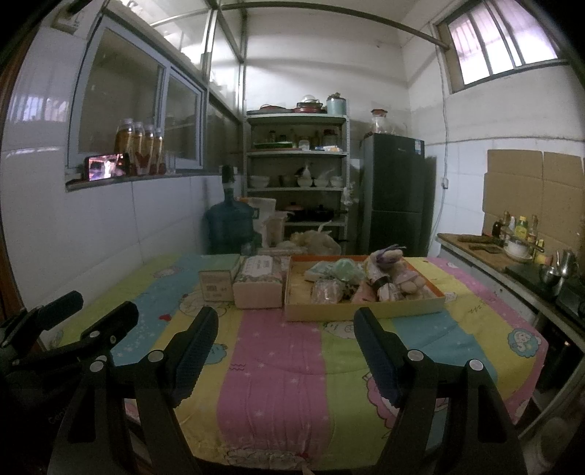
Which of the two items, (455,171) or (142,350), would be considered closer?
(142,350)

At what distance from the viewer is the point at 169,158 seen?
755 mm

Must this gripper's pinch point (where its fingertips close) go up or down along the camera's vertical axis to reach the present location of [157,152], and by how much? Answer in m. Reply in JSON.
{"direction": "up", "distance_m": 0.385}

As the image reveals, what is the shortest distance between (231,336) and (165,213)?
0.645 m

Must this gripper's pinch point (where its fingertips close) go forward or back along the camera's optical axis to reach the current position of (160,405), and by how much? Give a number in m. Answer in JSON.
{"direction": "back", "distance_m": 0.078}

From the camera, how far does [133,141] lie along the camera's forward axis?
19.95 inches

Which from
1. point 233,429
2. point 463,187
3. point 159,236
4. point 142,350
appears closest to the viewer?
point 233,429

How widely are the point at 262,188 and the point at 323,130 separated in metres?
0.937

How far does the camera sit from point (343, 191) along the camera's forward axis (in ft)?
6.677

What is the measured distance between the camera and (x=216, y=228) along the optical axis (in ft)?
3.869

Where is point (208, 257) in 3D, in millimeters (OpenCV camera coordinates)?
(-236, 21, 649)

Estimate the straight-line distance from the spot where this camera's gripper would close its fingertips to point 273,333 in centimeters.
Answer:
22.0

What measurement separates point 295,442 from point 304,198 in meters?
2.290

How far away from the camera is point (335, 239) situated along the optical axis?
7.403ft

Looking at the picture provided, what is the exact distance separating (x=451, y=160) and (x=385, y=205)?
2.670ft

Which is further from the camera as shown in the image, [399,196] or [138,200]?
[399,196]

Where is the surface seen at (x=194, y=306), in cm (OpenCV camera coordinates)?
(-17.7, 10.7, 39.4)

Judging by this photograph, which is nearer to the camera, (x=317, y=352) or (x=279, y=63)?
(x=317, y=352)

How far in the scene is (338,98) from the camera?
70.19 inches

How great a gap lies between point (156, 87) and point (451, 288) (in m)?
1.272

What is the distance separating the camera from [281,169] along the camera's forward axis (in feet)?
7.351

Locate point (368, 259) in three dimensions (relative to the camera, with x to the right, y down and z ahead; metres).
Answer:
(0.168, 0.020, 0.452)

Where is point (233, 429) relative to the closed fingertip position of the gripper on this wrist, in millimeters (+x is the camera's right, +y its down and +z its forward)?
(-58, 153, 47)

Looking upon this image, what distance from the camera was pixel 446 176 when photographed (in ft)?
5.460

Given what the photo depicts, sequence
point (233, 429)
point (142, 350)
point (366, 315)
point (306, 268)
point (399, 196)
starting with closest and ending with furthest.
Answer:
point (366, 315) < point (233, 429) < point (142, 350) < point (306, 268) < point (399, 196)

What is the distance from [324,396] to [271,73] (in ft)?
9.306

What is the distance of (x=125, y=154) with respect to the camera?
0.477 m
